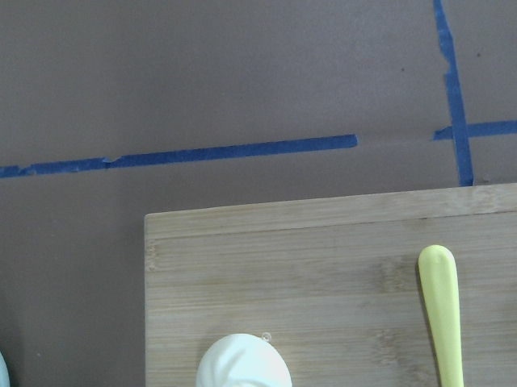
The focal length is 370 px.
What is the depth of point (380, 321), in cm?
24.1
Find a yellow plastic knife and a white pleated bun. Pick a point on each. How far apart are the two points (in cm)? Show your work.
Yellow plastic knife: pixel (440, 314), depth ≈ 23.0 cm
White pleated bun: pixel (242, 364), depth ≈ 22.0 cm
Offset in the image plane ≈ 12.4 cm
Depth offset = 23.0 − 22.0 = 1.0 cm
Straight-line distance = √(offset in the image plane² + depth offset²) = √(12.4² + 1.0²) = 12.4 cm
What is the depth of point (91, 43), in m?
0.322
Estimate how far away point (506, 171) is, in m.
0.261
